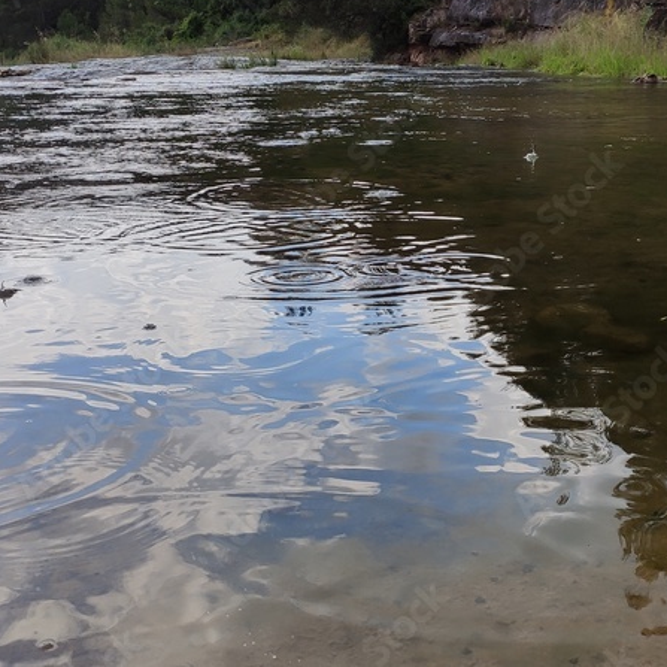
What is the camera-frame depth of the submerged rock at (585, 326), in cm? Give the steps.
Opposite edges: (537, 313), (651, 344)
True span across the line of sight: about 34.6 cm
Span in pixels = sqrt((651 - 537)^2 + (344 - 313)^2) = 118 px
Focal length: about 920 px
Depth = focal length * true span / span in pixels = 920 * 34.6 / 118 = 269.8 cm
